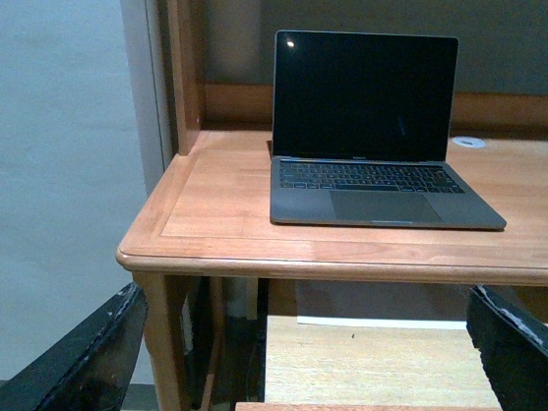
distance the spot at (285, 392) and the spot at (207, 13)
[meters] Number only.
0.696
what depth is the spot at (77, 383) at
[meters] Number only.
0.069
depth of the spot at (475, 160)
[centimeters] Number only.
66.0
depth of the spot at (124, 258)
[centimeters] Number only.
41.1
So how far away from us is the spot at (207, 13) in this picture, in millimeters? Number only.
764
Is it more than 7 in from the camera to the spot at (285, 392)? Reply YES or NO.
YES
